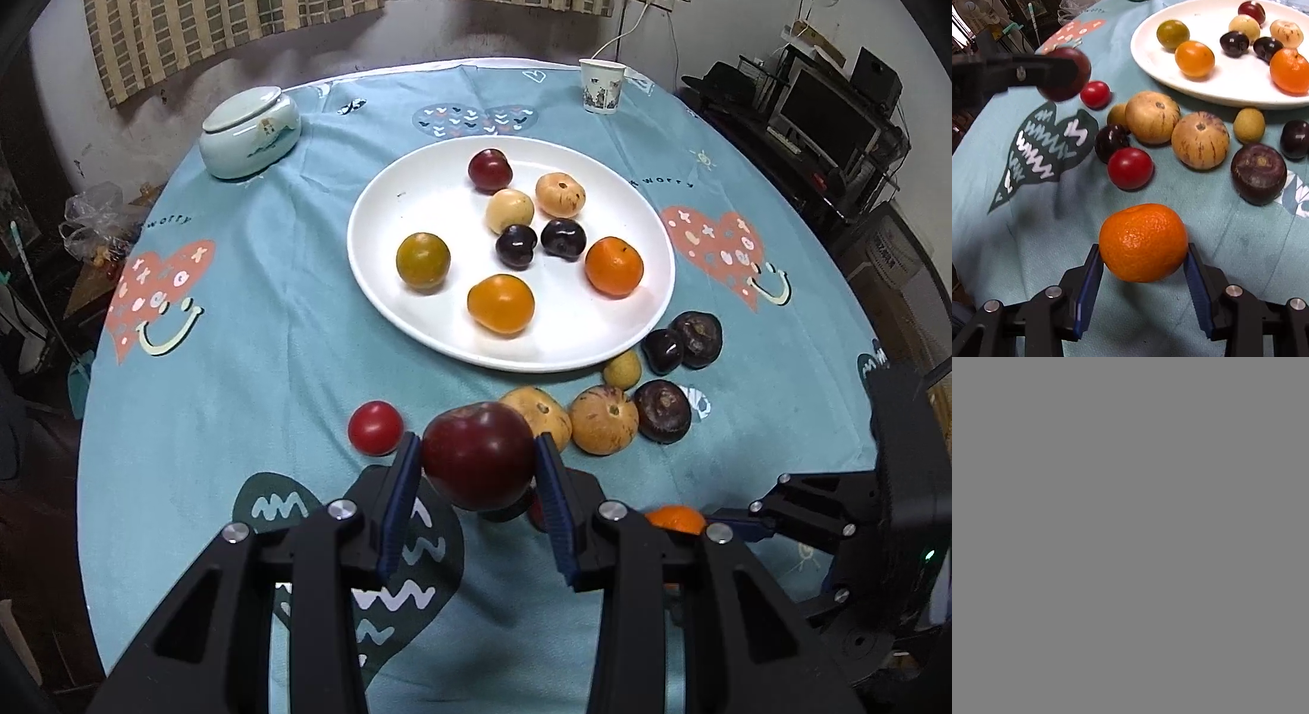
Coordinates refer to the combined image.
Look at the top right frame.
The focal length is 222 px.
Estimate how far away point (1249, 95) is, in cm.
16.9
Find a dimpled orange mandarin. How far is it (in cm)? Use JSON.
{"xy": [1143, 242], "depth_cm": 9.7}
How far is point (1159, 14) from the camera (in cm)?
23.3
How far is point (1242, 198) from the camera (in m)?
0.14
